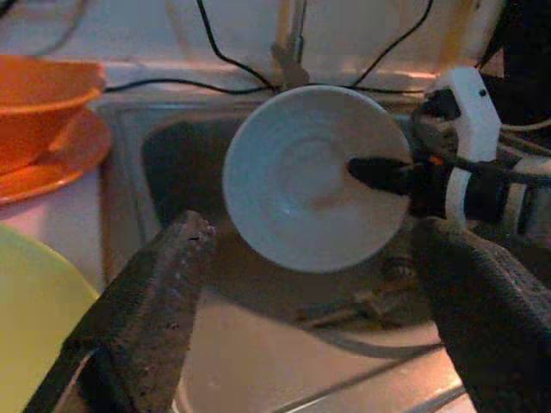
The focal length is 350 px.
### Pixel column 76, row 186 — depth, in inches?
10.2 inches.

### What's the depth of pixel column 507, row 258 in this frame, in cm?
7.3 centimetres.

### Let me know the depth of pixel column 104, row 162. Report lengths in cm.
29.1 centimetres.

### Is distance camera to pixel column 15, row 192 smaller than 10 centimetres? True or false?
False.

